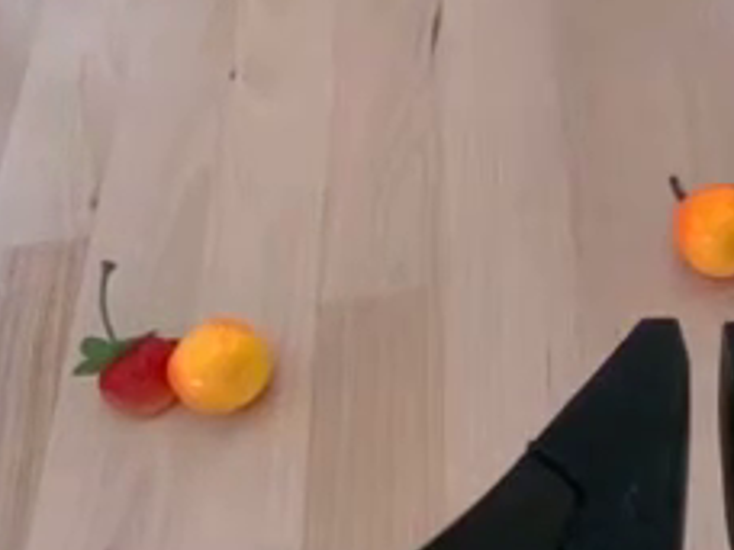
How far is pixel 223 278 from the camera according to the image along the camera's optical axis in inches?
16.20

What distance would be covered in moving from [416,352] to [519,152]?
0.088 metres

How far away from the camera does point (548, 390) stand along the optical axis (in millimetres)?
349

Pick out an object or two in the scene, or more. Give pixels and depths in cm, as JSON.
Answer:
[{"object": "loose fruit", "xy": [719, 229], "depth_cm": 32.8}]

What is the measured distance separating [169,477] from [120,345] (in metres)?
0.047

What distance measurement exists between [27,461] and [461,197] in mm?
175

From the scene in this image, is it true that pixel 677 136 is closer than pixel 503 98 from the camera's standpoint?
Yes

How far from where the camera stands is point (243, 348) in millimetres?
367

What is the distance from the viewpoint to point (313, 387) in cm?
37.8

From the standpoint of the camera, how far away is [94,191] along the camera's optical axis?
0.452 metres

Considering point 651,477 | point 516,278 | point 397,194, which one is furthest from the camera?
point 397,194

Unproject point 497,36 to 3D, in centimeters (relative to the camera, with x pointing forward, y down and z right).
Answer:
(42.9, -9.9, 5.4)

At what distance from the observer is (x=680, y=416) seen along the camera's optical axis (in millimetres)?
82

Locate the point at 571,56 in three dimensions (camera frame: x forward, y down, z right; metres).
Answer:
(0.413, -0.088, 0.082)

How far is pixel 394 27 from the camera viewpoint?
1.470ft

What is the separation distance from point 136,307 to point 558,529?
0.365m

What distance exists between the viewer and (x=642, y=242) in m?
0.364

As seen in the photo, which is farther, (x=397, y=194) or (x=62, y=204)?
(x=62, y=204)
